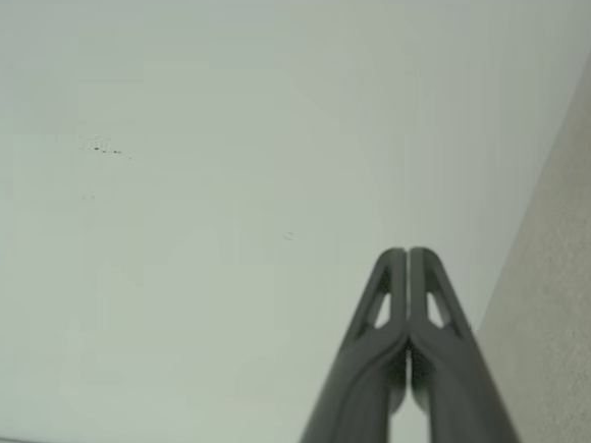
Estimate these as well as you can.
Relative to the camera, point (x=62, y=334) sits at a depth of 862mm.
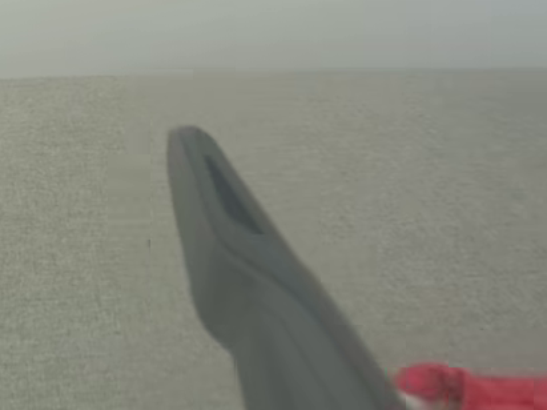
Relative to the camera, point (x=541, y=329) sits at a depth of 316mm.
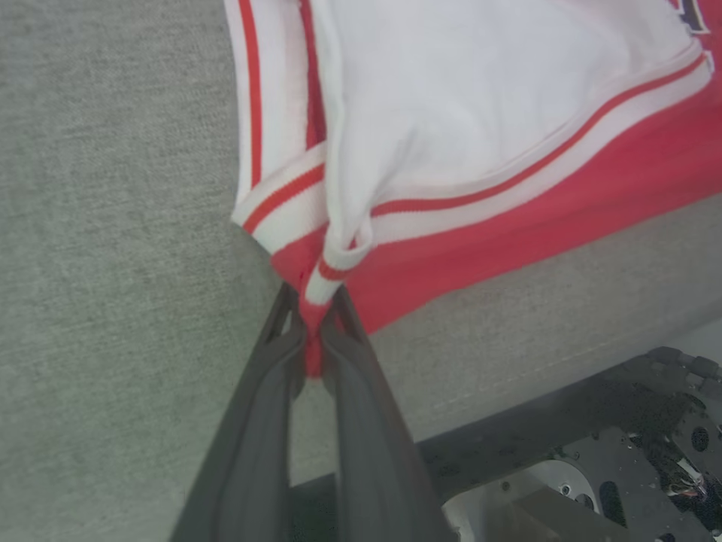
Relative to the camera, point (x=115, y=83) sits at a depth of 97mm.
